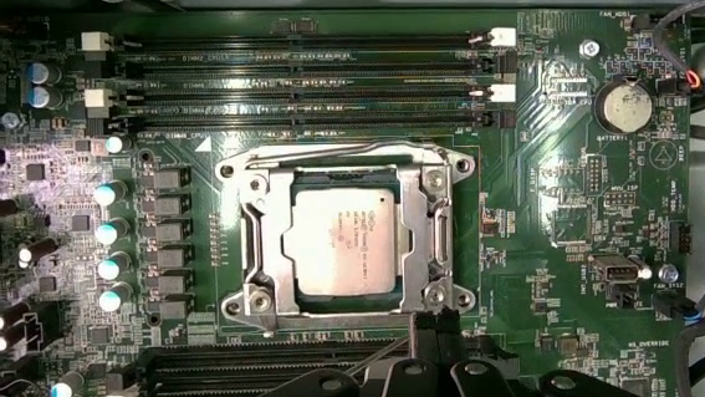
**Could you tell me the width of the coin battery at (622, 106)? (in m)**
I'd put it at 0.023 m.

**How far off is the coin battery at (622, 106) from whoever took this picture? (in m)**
I'd say 0.196 m.

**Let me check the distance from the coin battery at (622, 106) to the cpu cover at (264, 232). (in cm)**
Best guess: 15.0 cm.

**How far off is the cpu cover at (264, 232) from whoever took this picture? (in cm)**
It's roughly 19.2 cm from the lens.

